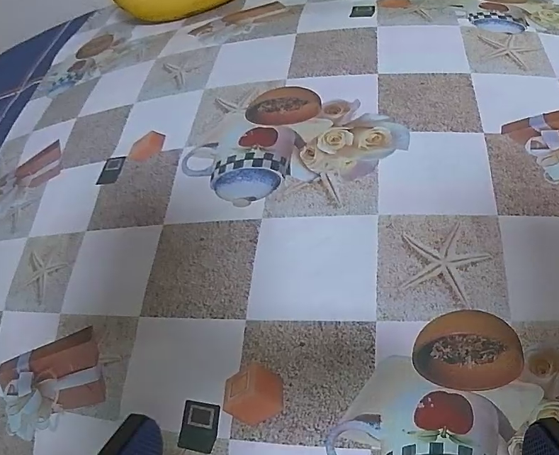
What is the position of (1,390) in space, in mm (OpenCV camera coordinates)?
(-193, 100, 237)

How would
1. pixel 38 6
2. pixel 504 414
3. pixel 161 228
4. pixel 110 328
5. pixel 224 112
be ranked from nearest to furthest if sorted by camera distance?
pixel 504 414, pixel 110 328, pixel 161 228, pixel 224 112, pixel 38 6

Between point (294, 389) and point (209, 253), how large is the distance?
0.094 metres

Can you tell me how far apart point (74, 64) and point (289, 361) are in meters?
0.424

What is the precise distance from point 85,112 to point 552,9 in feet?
1.414

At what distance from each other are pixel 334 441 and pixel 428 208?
5.15 inches

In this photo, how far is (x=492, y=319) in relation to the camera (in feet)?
0.609

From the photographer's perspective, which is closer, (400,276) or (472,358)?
(472,358)

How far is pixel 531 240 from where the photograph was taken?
20.1cm

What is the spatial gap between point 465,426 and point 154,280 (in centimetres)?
18.5

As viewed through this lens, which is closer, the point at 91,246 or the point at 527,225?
the point at 527,225

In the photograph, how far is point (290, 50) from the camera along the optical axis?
0.331m

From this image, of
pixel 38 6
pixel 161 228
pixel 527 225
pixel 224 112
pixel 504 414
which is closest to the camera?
pixel 504 414

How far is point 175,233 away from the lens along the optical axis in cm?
26.3

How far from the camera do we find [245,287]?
22.9cm

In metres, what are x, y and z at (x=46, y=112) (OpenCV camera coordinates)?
(-0.243, -0.125, 0.396)

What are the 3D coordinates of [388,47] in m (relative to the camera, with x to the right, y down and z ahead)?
(0.079, -0.140, 0.307)

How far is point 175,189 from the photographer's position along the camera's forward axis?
281mm

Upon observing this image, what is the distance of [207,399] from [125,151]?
20.1 centimetres

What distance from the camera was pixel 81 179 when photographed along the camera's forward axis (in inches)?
12.48

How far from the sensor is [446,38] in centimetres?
30.0

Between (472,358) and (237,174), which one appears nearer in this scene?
(472,358)

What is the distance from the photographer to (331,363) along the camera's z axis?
19.5 centimetres
